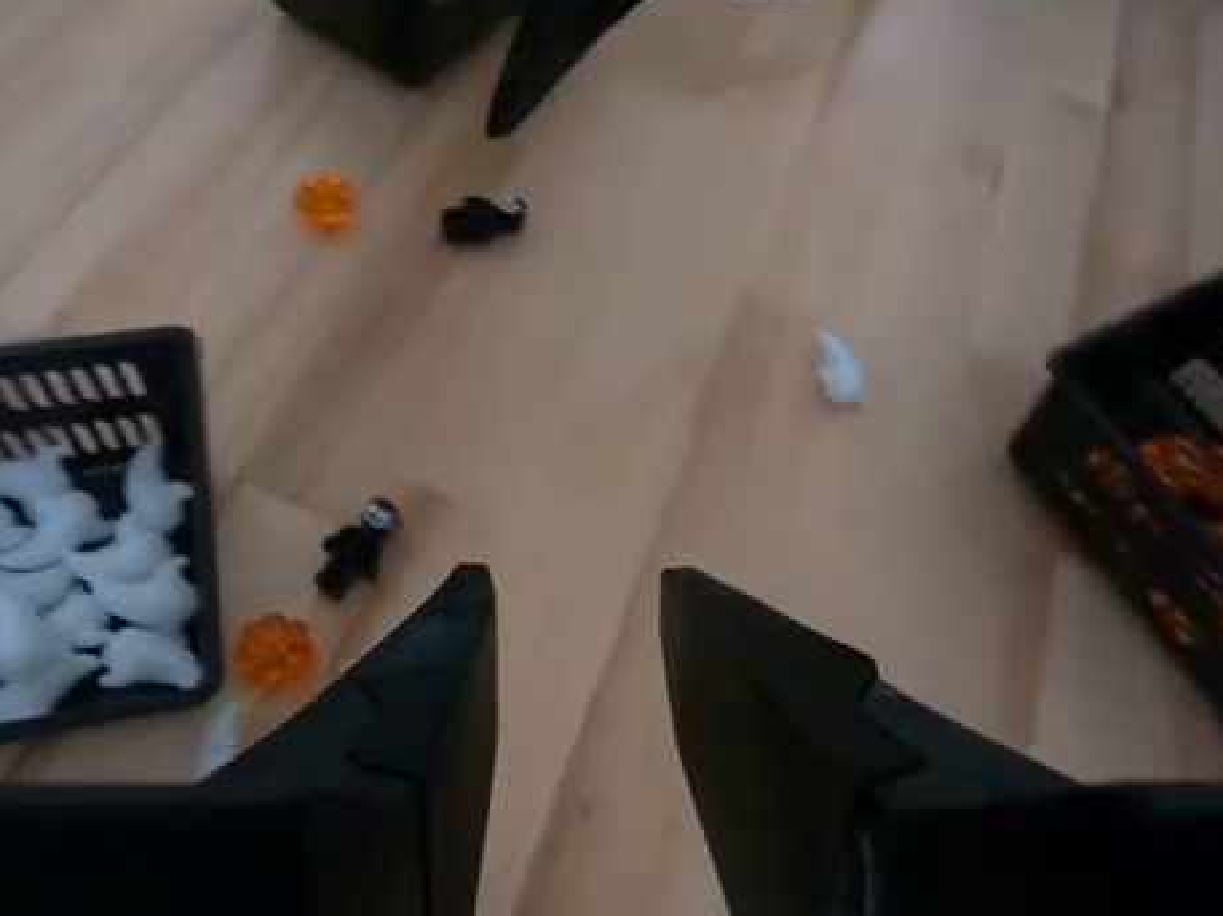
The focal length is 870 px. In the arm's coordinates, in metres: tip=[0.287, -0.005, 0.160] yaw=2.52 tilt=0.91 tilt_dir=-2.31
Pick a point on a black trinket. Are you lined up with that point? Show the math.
Black trinket: at (362, 542)
Where the gripper would land, going straight down: (471, 827)
Offset right in the image: about -0.039 m
Offset up in the image: about 0.083 m
Image right, in the arm's axes = (cos(yaw), sin(yaw)) = (cos(2.52), sin(2.52)) = (-0.813, 0.582)
Image up, in the arm's axes = (-sin(yaw), cos(yaw)) = (-0.582, -0.813)
Move = offset right * image right + offset up * image up = -0.039 * (-0.813, 0.582) + 0.083 * (-0.582, -0.813) = (-0.017, -0.090) m
Target = tip + move = (0.287, -0.005) + (-0.017, -0.090) = (0.270, -0.095) m
Distance to move = sqrt((-0.017)^2 + (-0.090)^2) = 0.092 m
Lined up (within 0.02 m)? 0.092 >= 0.02, so no
